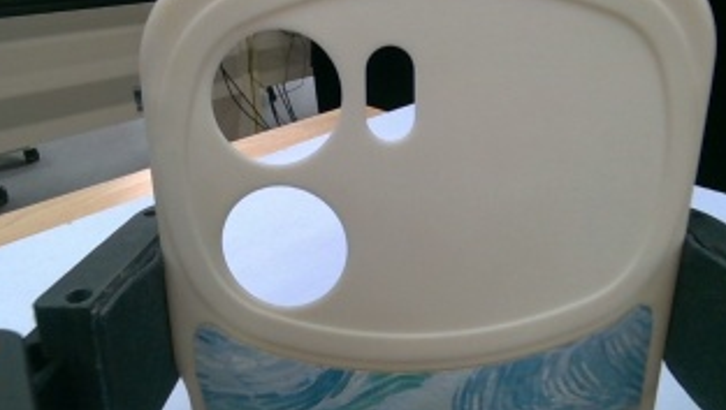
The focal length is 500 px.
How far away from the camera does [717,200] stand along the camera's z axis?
1.313 ft

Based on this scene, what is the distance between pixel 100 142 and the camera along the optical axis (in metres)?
2.108

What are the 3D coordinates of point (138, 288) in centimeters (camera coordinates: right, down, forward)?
(-3.1, 1.2, 7.0)

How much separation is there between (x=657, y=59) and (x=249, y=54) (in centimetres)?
169.0

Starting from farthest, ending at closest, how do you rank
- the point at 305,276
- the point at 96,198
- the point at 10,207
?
the point at 10,207 → the point at 96,198 → the point at 305,276

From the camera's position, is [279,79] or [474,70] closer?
[474,70]

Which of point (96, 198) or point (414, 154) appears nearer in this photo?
point (414, 154)

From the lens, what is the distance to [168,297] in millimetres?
78

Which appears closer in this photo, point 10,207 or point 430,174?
point 430,174

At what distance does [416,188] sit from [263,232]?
0.309 meters

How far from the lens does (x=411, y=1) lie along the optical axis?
6.3cm

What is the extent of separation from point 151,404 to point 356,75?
5.8 centimetres

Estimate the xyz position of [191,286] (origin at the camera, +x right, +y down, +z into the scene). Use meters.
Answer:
(-0.025, 0.012, 0.074)

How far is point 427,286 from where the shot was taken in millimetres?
73

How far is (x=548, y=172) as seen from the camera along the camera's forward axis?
6.9 cm

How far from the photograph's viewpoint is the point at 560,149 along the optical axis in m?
0.068

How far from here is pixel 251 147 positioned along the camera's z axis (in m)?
0.549

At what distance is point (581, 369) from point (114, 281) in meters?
0.068

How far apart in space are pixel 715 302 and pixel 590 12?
0.146ft

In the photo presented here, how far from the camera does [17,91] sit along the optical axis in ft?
3.965

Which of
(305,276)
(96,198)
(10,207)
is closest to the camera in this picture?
(305,276)

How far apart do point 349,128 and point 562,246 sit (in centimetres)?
3.5

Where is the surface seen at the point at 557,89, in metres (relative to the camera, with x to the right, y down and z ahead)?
(0.026, -0.015, 0.066)
